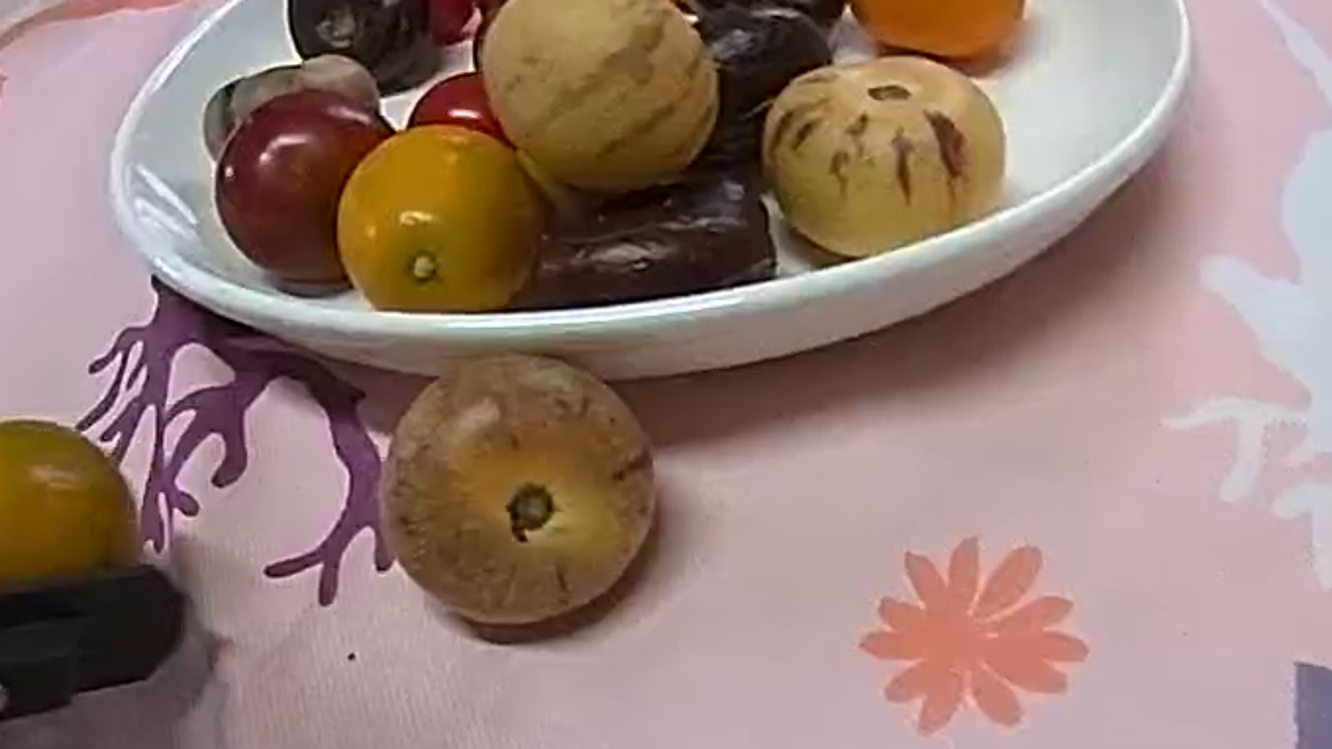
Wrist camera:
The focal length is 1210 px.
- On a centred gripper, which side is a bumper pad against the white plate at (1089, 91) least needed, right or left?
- Left
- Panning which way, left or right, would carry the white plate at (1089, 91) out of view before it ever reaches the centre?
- Left
